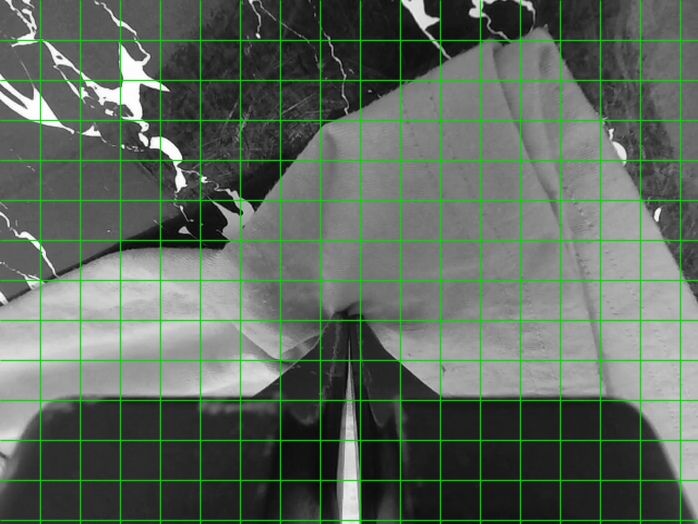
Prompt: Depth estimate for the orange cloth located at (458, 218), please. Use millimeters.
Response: 111 mm

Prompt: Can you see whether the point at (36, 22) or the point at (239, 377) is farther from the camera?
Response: The point at (239, 377)

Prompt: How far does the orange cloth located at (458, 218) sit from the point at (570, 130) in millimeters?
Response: 32 mm

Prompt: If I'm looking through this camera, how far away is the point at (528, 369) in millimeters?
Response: 137 mm

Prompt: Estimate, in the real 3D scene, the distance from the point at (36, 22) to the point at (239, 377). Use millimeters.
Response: 127 mm

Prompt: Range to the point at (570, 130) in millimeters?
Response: 97 mm

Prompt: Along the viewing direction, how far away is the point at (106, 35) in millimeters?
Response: 107 mm

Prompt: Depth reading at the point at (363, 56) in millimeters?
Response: 99 mm

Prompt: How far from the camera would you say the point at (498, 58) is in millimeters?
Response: 91 mm

